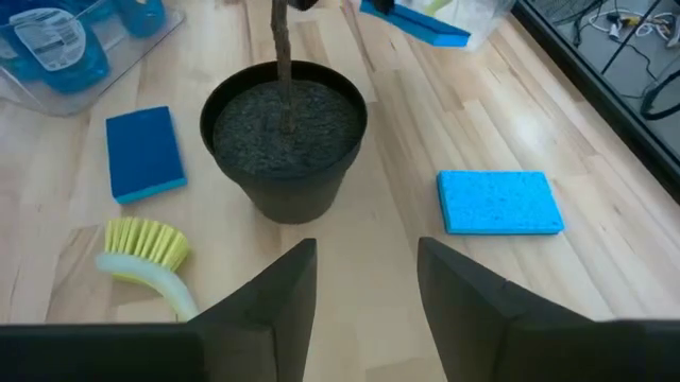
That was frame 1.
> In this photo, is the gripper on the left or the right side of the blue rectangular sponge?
left
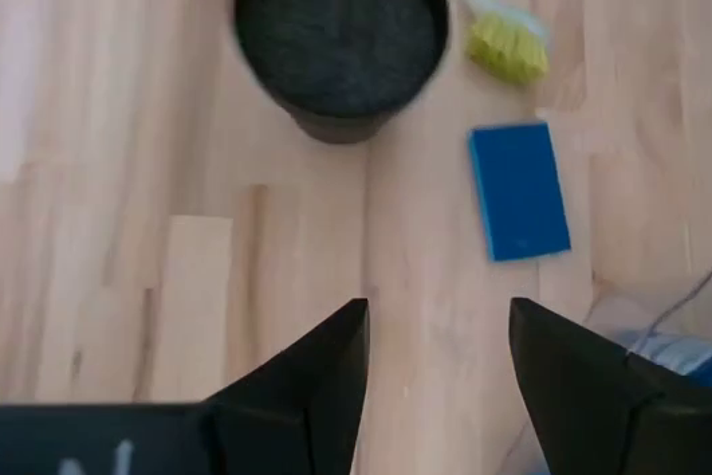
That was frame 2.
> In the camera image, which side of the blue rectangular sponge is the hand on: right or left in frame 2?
left
